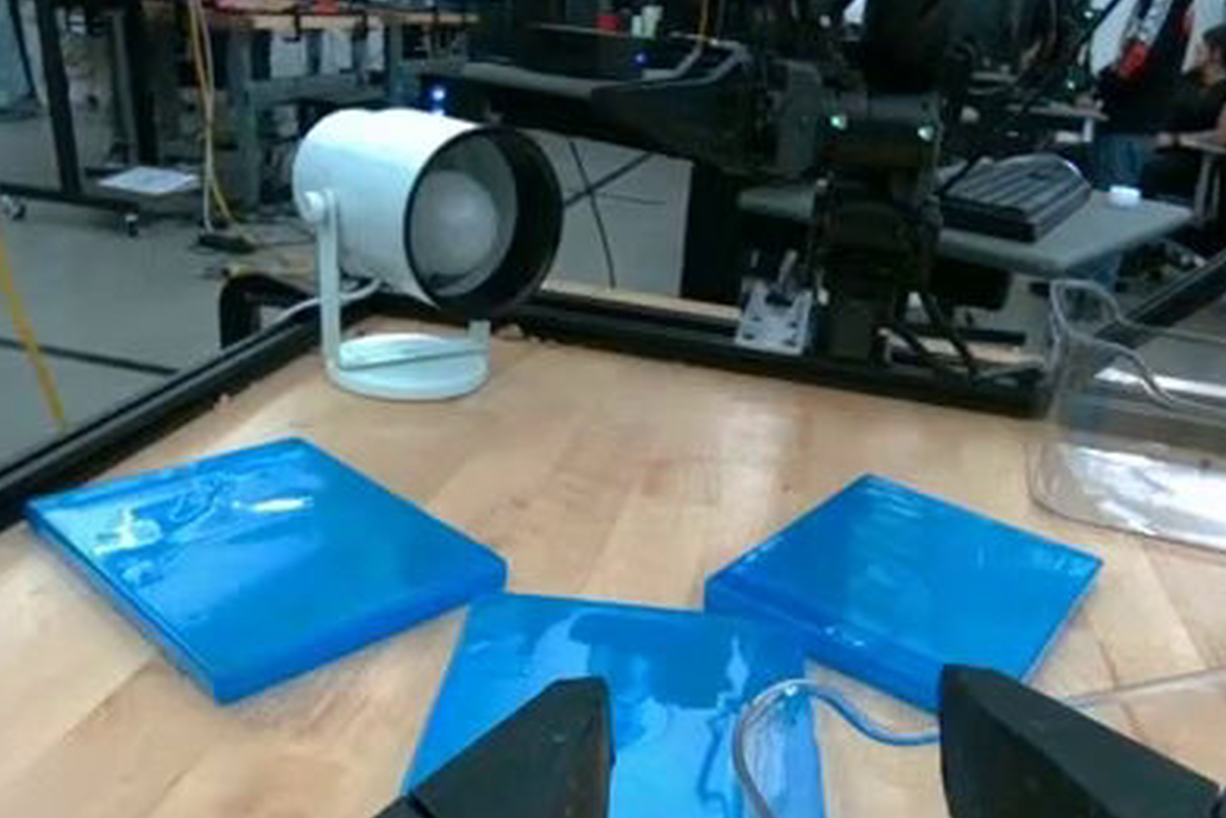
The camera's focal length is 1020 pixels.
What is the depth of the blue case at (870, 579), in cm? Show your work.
Actual size: about 13.8 cm
Edge pixels: (767, 541), (1049, 647)
Apparent size = sqrt((1049 - 767)^2 + (647 - 541)^2) = 301 px
Depth = focal length * actual size / apparent size = 1020 * 13.8 / 301 = 46.8 cm
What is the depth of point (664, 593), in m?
0.473
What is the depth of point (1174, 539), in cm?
57.7
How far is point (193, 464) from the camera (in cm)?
50.6
